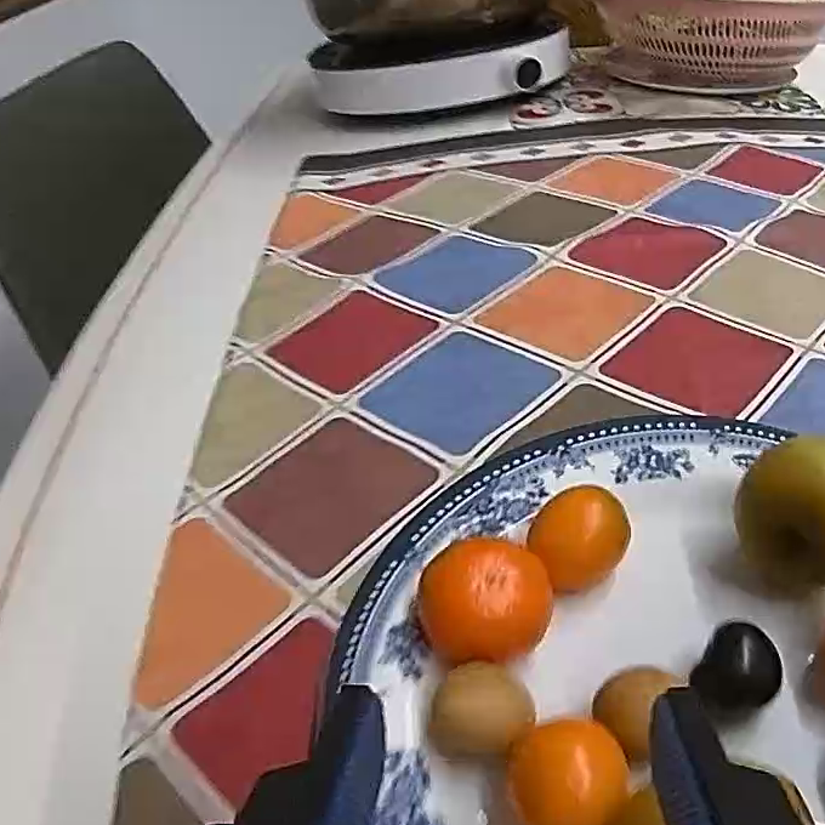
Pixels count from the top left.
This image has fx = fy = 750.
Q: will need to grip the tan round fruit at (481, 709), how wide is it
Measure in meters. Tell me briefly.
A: The width of the tan round fruit at (481, 709) is 0.028 m.
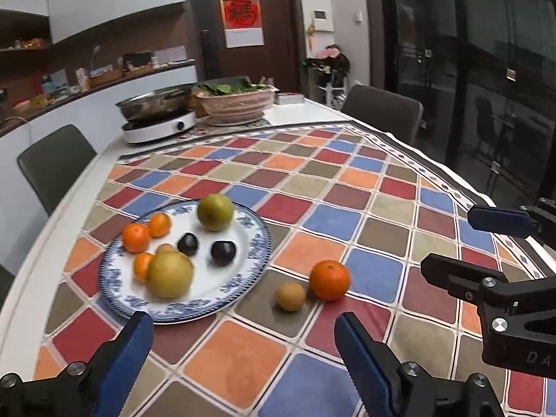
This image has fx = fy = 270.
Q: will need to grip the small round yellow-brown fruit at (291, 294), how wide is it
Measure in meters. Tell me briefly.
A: The width of the small round yellow-brown fruit at (291, 294) is 0.027 m.
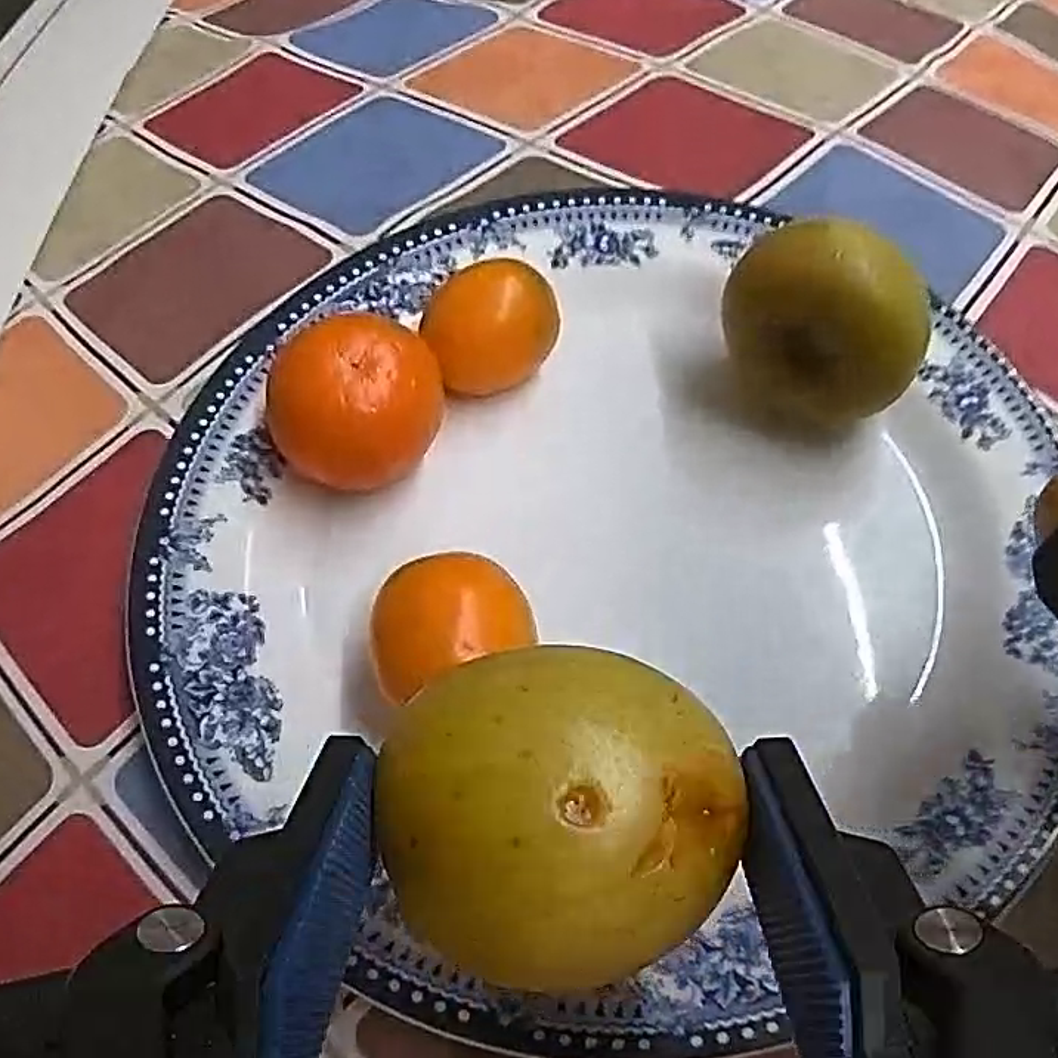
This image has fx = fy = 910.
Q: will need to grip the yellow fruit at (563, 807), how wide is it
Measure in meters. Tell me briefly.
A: The width of the yellow fruit at (563, 807) is 0.044 m.
